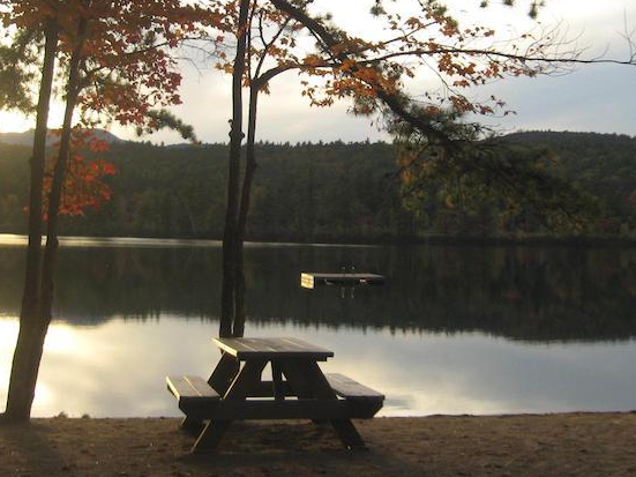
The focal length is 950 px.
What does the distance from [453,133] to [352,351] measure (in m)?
14.9

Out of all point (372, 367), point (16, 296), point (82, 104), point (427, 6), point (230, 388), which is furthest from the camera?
point (16, 296)

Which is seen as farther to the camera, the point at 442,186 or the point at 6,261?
the point at 6,261

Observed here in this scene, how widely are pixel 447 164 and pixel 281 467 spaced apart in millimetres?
4617

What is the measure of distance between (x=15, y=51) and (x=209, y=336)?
15.9 m

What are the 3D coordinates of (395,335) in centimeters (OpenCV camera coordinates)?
(221, 273, 2712)

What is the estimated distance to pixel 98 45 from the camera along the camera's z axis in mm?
8944

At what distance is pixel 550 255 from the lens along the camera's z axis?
70.5 metres

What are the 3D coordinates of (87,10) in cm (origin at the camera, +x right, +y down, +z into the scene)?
(-186, -183, 763)

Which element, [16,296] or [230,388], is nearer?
[230,388]

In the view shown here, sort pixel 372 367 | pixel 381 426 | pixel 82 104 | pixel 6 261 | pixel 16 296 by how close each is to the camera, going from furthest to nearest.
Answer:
pixel 6 261 > pixel 16 296 > pixel 372 367 > pixel 82 104 > pixel 381 426

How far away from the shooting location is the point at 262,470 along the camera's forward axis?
5.90m

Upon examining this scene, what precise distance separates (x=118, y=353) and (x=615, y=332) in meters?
15.1

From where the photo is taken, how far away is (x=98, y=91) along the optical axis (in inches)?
418

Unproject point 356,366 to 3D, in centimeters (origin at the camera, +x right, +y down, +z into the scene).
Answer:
(87, 286, 2158)

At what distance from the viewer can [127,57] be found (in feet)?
31.6

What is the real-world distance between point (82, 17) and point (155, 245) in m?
66.6

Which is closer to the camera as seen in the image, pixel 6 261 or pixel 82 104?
pixel 82 104

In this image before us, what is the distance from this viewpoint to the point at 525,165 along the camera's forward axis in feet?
31.2

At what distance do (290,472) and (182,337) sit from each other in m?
20.0

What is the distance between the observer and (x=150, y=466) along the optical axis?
6002 mm

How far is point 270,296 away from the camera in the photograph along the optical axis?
36852 millimetres

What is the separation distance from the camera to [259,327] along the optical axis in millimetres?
28337
